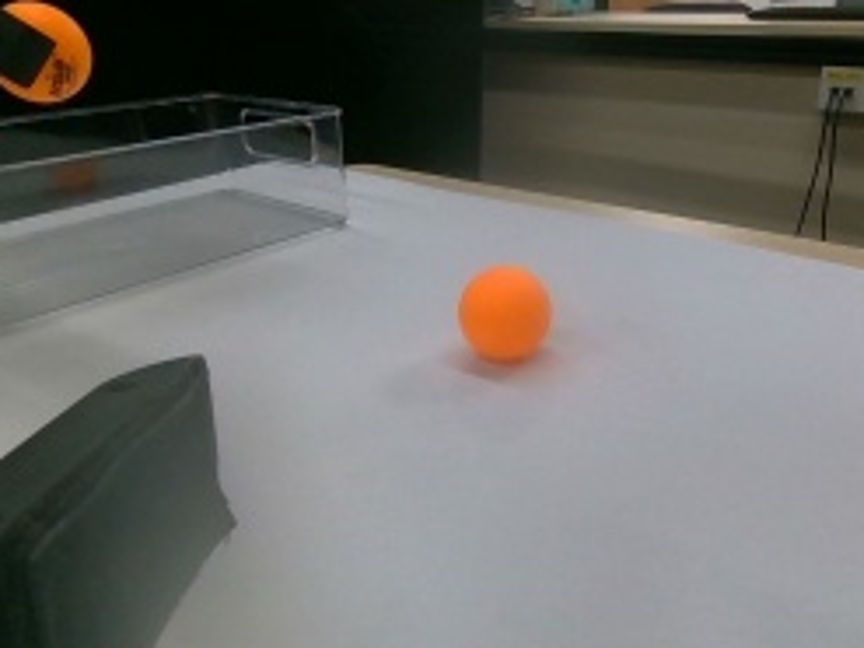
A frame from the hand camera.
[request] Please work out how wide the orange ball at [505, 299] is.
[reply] About 1.5 inches, judging by the image.
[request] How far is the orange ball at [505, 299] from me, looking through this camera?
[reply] The orange ball at [505, 299] sits about 12.2 inches away.
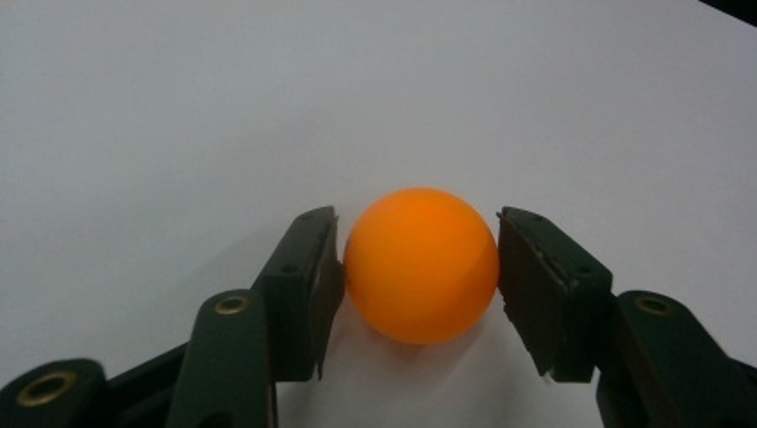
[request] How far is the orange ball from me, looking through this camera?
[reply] The orange ball sits about 3.1 inches away.
